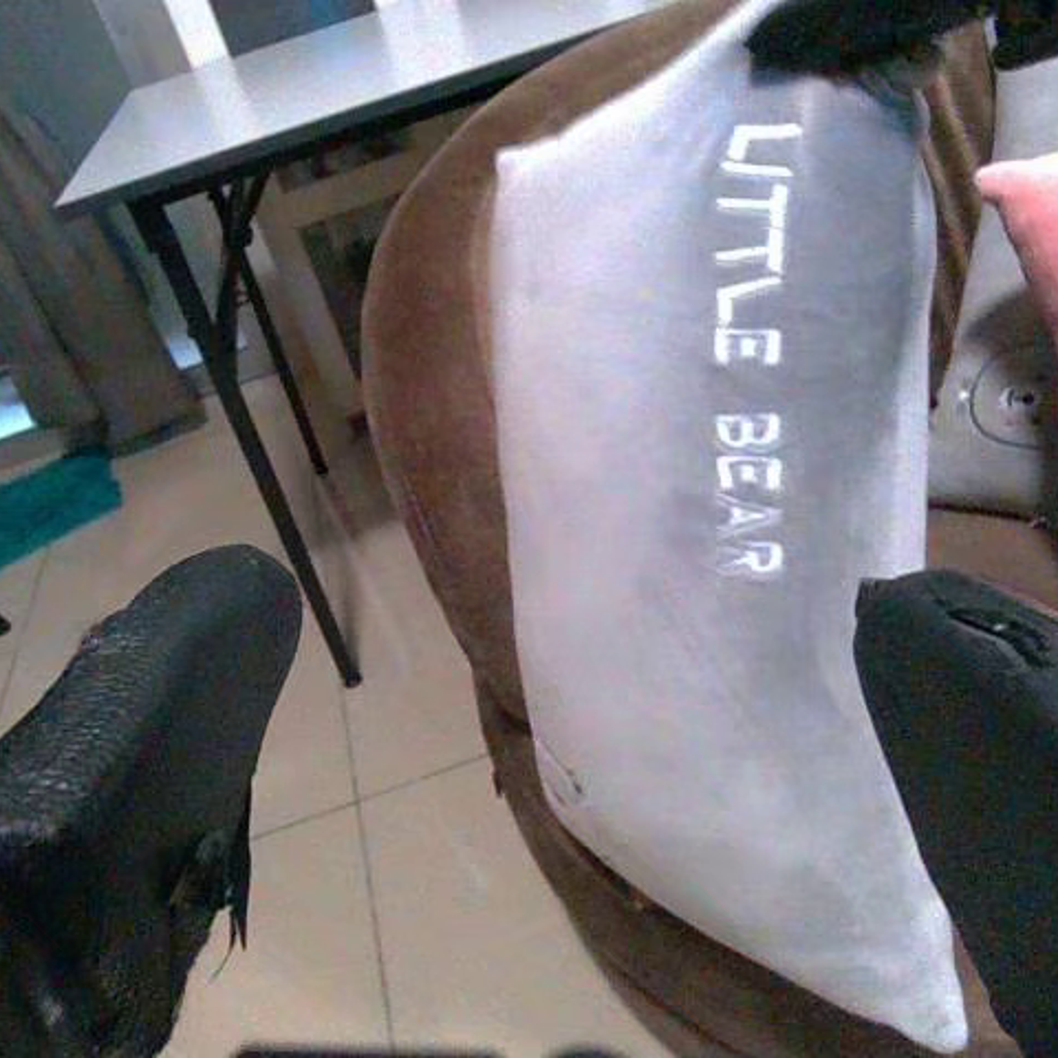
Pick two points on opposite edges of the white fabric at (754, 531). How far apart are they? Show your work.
Real size ~ 19.2 cm
Endpoints: (511, 541), (923, 525)
Size in pixels = sqrt((923 - 511)**2 + (541 - 525)**2) = 412 px
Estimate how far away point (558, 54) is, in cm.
83.2
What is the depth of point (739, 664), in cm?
36.3
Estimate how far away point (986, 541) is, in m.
0.65
